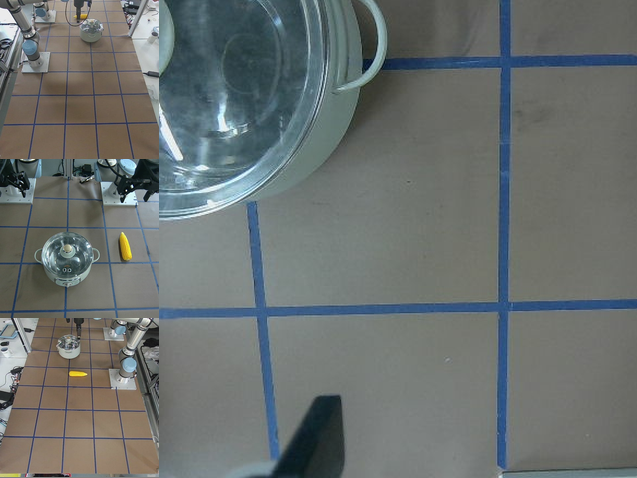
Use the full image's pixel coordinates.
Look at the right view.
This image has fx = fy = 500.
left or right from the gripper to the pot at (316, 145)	Left.
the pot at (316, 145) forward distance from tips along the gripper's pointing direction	22.6 cm.
